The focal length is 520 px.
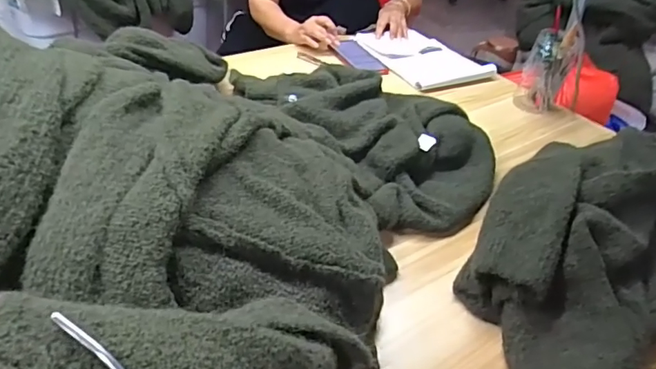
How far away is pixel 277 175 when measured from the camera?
0.497 metres

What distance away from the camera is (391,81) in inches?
42.77

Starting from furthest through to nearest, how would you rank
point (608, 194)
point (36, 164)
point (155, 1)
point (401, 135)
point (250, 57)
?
point (155, 1) > point (250, 57) > point (401, 135) > point (608, 194) > point (36, 164)

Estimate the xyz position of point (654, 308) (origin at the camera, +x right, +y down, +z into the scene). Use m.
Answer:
(0.366, 0.139, 0.579)

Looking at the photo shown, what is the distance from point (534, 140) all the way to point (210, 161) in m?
0.683

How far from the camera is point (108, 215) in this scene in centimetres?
39.1

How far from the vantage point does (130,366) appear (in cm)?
30.1

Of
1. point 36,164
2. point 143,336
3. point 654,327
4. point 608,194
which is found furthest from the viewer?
point 608,194

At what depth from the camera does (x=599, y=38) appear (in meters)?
1.281

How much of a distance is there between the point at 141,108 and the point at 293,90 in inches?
13.78

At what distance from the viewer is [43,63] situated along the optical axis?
49.1 cm

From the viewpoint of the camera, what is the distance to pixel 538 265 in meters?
0.583

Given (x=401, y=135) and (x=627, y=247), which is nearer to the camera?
(x=627, y=247)

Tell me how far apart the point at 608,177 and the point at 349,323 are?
399 millimetres

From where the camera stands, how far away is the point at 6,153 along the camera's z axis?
39.2 centimetres

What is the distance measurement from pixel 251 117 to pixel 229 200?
108mm

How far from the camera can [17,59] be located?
18.67 inches

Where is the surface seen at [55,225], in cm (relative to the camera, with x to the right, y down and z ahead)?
(-20.2, 3.1, 38.4)

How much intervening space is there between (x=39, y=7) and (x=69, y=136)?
1.011m

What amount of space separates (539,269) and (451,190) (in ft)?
0.687

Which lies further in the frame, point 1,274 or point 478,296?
point 478,296

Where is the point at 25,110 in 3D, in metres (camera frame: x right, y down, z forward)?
(-0.250, -0.061, 0.427)

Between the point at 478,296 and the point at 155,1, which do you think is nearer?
the point at 478,296
